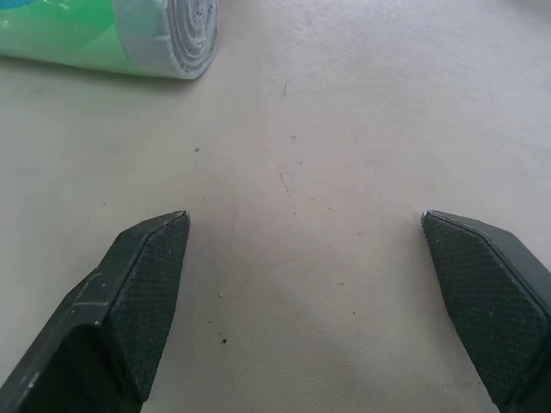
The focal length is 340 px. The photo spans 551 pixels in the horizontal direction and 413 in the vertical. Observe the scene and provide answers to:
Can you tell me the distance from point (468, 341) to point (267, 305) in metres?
0.049

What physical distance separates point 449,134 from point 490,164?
0.054ft

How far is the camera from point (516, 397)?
6.2 centimetres

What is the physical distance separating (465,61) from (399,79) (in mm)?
29

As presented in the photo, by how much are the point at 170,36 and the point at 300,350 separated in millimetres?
96

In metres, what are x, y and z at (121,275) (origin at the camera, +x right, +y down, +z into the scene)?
(-0.029, 0.013, 0.064)

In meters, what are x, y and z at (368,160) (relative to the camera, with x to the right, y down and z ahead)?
(0.031, -0.016, 0.112)

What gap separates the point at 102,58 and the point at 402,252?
111mm

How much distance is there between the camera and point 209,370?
0.086 metres

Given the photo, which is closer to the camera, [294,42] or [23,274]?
[23,274]

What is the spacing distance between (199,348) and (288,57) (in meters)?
0.107

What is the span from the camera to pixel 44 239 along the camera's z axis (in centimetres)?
9.9

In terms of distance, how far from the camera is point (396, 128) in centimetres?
11.8

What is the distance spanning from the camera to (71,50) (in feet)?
0.345

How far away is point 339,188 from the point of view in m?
0.108

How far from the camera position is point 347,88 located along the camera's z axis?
0.408 ft

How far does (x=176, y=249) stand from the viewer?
9.2cm

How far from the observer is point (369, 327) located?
0.091m

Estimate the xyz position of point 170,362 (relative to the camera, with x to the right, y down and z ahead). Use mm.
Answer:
(-27, 39, 86)

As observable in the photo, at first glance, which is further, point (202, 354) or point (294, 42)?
point (294, 42)
